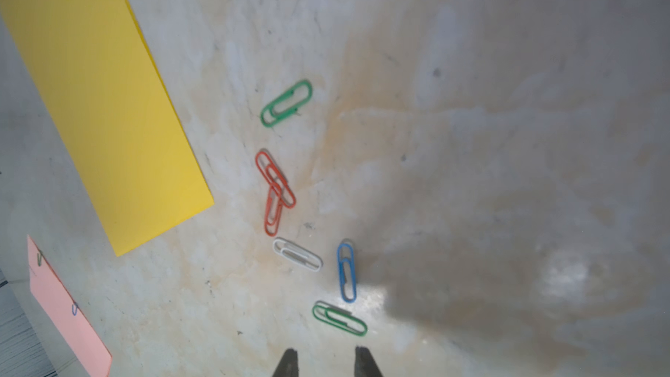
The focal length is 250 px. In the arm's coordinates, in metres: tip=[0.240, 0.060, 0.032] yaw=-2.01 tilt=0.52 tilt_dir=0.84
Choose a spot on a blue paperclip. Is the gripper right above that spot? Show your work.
Blue paperclip: at (347, 272)
Where the gripper would land: (355, 314)
Gap right in the image ≈ -0.004 m
Gap up in the image ≈ 0.019 m
Image right, in the arm's axes = (cos(yaw), sin(yaw)) = (cos(-2.01), sin(-2.01)) = (-0.425, -0.905)
Image up, in the arm's axes = (-sin(yaw), cos(yaw)) = (0.905, -0.425)
Move = gap right × image right + gap up × image up = -0.004 × (-0.425, -0.905) + 0.019 × (0.905, -0.425) = (0.019, -0.004) m
Target = tip + move = (0.240, 0.060) + (0.019, -0.004) = (0.259, 0.056) m
Distance to move = √(0.019² + (-0.004)²) = 0.019 m
Lined up (within 0.02 m)? 0.019 < 0.02, so yes
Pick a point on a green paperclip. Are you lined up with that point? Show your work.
Green paperclip: at (339, 318)
Where the gripper would land: (355, 314)
Gap right in the image ≈ -0.008 m
Gap up in the image ≈ -0.005 m
Image right, in the arm's axes = (cos(yaw), sin(yaw)) = (cos(-2.01), sin(-2.01)) = (-0.425, -0.905)
Image up, in the arm's axes = (-sin(yaw), cos(yaw)) = (0.905, -0.425)
Move = gap right × image right + gap up × image up = -0.008 × (-0.425, -0.905) + (-0.005) × (0.905, -0.425) = (-0.001, 0.009) m
Target = tip + move = (0.240, 0.060) + (-0.001, 0.009) = (0.239, 0.069) m
Distance to move = √((-0.001)² + 0.009²) = 0.009 m
Lined up (within 0.02 m)? 0.009 < 0.02, so yes
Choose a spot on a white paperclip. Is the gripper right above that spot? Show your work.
White paperclip: at (297, 254)
Where the gripper would land: (355, 314)
Gap right in the image ≈ -0.029 m
Gap up in the image ≈ 0.023 m
Image right, in the arm's axes = (cos(yaw), sin(yaw)) = (cos(-2.01), sin(-2.01)) = (-0.425, -0.905)
Image up, in the arm's axes = (-sin(yaw), cos(yaw)) = (0.905, -0.425)
Move = gap right × image right + gap up × image up = -0.029 × (-0.425, -0.905) + 0.023 × (0.905, -0.425) = (0.033, 0.016) m
Target = tip + move = (0.240, 0.060) + (0.033, 0.016) = (0.273, 0.076) m
Distance to move = √(0.033² + 0.016²) = 0.037 m
Lined up (within 0.02 m)? 0.037 ≥ 0.02, so no
